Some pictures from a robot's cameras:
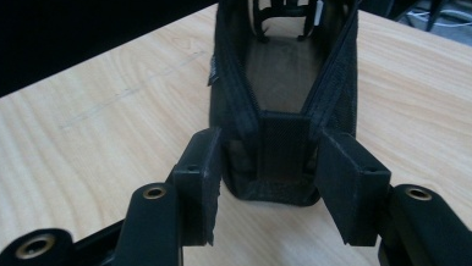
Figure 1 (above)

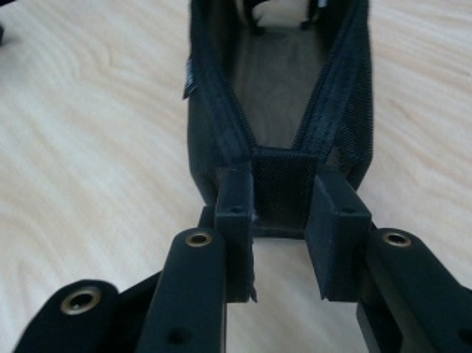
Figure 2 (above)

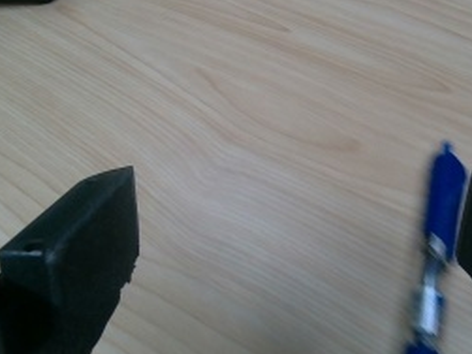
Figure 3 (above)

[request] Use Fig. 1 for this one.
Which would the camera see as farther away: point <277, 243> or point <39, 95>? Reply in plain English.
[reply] Ranking point <277, 243> and point <39, 95> by depth, the farther comes out as point <39, 95>.
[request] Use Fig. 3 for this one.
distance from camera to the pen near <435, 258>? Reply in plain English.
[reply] Looking through the camera, the pen near <435, 258> is about 15.0 cm away.
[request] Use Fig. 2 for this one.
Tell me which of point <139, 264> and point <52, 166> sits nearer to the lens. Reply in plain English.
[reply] Of point <52, 166> and point <139, 264>, the one nearer the lens is point <139, 264>.
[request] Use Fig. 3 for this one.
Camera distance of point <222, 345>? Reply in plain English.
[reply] The camera's distance to point <222, 345> comes out to 14.7 cm.
